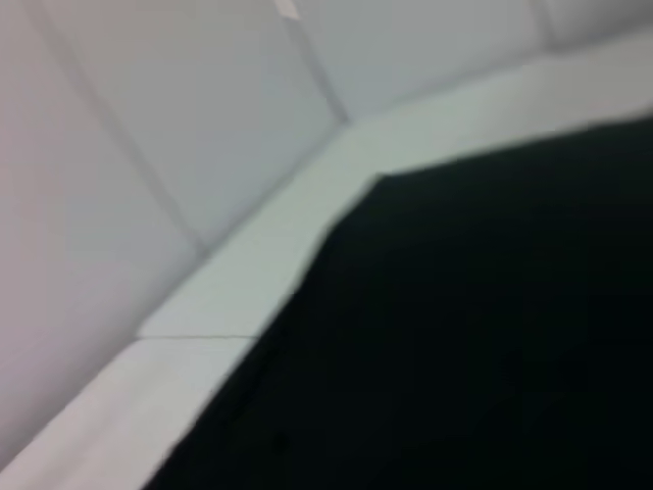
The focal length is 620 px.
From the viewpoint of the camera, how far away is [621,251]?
460 mm

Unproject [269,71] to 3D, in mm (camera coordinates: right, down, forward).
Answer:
(-106, -295, 1045)

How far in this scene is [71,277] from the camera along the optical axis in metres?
0.84

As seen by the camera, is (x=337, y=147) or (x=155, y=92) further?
(x=337, y=147)

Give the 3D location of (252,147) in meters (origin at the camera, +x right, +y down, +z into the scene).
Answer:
(-0.134, -0.165, 1.027)

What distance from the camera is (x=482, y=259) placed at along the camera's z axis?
21.64 inches

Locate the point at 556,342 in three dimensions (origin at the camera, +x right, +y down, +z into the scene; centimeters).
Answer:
(15.0, 6.4, 41.8)

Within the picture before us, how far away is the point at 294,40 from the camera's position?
1075mm

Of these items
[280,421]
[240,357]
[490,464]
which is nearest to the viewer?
[490,464]

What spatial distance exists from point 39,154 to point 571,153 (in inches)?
25.45

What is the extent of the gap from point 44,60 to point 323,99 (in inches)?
18.87

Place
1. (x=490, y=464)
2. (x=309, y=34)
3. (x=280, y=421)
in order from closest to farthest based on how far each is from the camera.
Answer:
1. (x=490, y=464)
2. (x=280, y=421)
3. (x=309, y=34)

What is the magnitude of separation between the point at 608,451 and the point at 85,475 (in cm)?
49.4

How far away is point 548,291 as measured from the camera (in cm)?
46.7

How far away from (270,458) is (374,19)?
77.5cm

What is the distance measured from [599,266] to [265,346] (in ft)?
1.06

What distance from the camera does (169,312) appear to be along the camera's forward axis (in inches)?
34.38

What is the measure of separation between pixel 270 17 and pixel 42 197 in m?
0.48

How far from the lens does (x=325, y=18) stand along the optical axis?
1.06 meters

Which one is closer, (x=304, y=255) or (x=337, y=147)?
(x=304, y=255)

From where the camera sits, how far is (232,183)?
1.00 m

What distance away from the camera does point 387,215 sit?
739 millimetres
